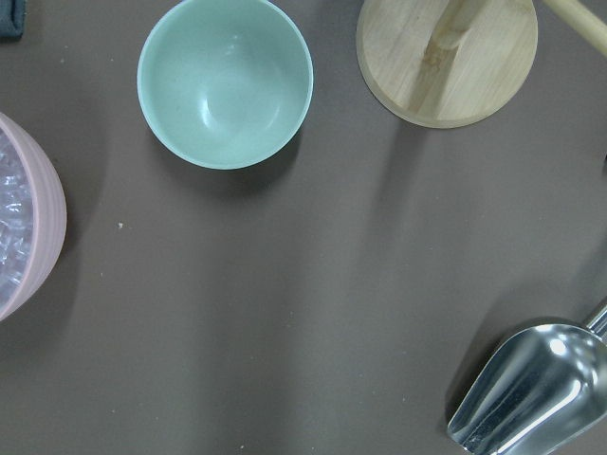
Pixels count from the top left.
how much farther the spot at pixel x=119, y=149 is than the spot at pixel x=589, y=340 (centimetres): 5.6
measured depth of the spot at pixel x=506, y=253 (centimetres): 38.0
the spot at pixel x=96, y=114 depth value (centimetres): 39.5
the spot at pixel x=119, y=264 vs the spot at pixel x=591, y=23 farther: spot at pixel x=119, y=264
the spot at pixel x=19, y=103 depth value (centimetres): 39.8
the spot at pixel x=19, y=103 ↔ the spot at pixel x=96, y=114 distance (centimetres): 7.3
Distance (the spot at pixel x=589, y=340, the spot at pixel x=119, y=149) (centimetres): 42.2
